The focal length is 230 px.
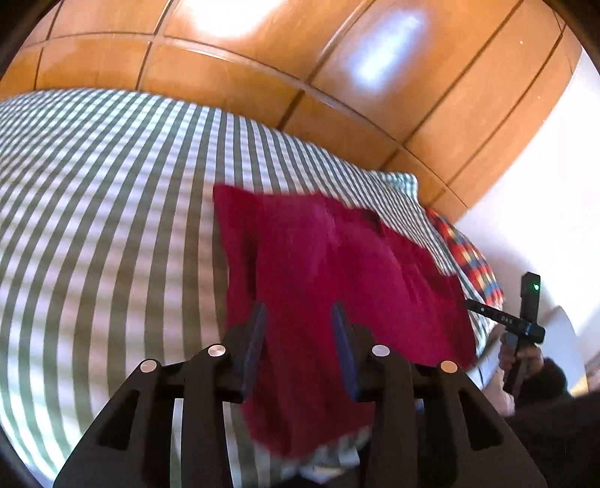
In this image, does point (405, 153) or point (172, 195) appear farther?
point (405, 153)

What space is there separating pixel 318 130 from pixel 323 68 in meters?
0.18

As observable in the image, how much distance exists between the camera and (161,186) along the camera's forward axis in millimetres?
215

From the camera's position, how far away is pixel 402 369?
6.4cm

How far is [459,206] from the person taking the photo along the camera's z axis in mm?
1013

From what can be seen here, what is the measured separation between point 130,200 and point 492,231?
1524 mm

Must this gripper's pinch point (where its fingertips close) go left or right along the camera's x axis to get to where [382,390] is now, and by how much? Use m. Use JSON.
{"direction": "right", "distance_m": 0.024}

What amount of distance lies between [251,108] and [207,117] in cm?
18.6

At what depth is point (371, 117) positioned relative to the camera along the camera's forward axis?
0.57 m

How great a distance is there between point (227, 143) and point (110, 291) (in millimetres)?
293

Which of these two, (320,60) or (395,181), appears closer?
(320,60)

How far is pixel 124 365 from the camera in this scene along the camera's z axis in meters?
0.11

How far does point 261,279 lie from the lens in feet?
0.67

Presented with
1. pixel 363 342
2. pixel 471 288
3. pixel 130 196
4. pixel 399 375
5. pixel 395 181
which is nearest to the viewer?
pixel 399 375

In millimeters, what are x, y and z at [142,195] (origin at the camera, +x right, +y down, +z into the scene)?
(-167, -60, 194)

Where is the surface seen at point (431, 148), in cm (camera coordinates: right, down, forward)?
(47.4, -37.9, 69.3)

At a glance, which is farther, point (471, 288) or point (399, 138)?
point (399, 138)

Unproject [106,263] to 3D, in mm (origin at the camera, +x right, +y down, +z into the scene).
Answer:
(-157, 9, 136)

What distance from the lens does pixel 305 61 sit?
1.357 ft

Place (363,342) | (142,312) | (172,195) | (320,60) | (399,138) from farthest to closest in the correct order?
(399,138) > (320,60) > (172,195) > (142,312) > (363,342)

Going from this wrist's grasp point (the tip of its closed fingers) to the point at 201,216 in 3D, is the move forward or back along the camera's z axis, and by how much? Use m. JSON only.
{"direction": "forward", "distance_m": 0.094}

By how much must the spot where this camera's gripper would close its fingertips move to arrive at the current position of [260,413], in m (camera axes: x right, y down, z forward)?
(-0.030, 0.082, 0.005)

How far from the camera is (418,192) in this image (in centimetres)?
86.9

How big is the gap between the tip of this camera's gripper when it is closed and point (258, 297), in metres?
0.07

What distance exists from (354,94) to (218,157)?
44.0cm

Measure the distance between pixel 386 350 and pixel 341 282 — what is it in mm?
174

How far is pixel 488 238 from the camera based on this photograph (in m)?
1.03
